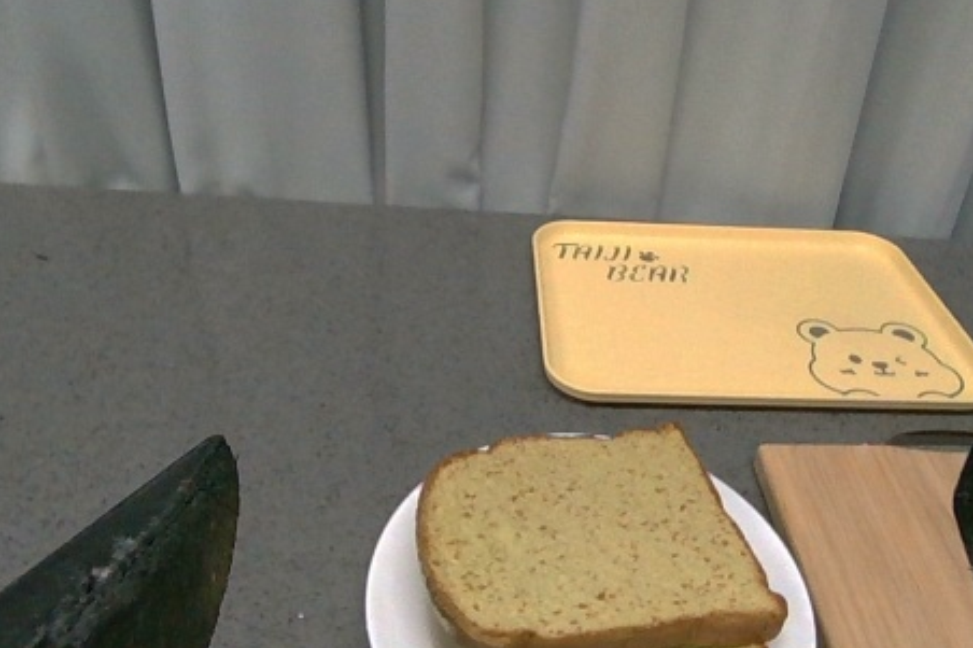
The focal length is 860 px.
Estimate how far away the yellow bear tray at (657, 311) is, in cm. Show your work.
Physical size ≈ 31.2 cm
Edges: (539, 309), (958, 323)
Apparent size = √((958 - 539)² + (323 - 309)²) = 419 px
Depth = focal length · physical size / apparent size = 860 · 31.2 / 419 = 64.0 cm
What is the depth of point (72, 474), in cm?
46.7
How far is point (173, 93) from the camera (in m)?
0.712
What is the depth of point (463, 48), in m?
0.677
